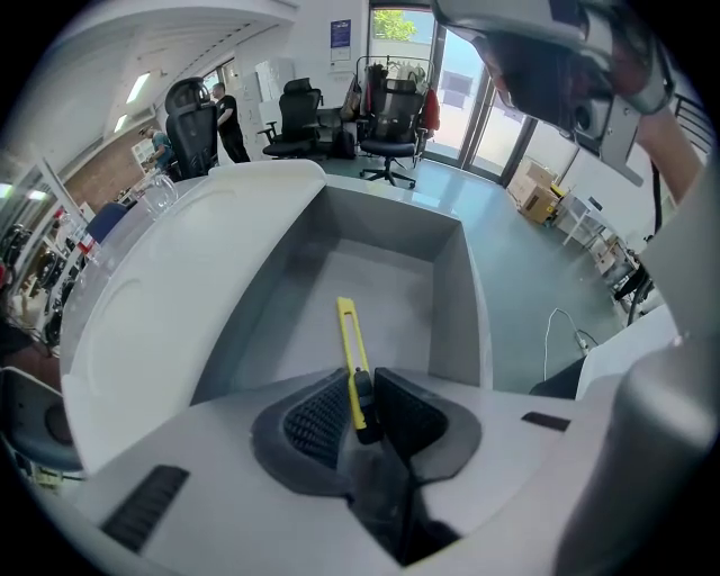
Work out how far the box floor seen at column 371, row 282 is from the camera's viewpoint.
15.0 cm.

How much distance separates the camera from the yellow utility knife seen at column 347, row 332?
12.3 cm.

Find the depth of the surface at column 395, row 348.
12.1 cm.

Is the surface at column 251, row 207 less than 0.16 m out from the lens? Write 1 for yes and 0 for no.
1

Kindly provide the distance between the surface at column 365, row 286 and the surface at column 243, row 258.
9.7 cm.

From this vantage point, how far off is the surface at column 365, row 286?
14.7 cm.

